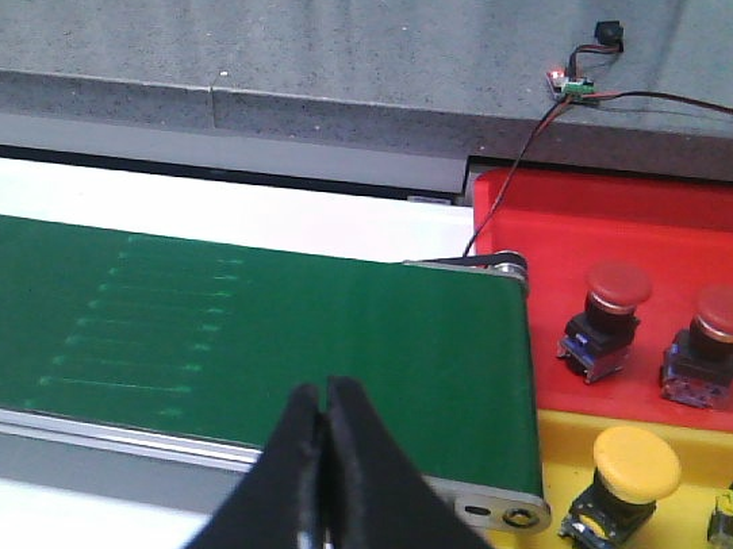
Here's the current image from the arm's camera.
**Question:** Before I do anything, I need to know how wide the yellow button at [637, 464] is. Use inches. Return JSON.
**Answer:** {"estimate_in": 1.5}

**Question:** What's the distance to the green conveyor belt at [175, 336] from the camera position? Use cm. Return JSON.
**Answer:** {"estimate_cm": 37.6}

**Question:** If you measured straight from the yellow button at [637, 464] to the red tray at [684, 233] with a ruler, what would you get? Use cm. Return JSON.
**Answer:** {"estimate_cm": 32.1}

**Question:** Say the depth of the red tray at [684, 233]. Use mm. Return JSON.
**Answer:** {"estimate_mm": 561}

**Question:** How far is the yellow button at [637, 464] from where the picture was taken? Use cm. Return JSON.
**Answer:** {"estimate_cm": 30.6}

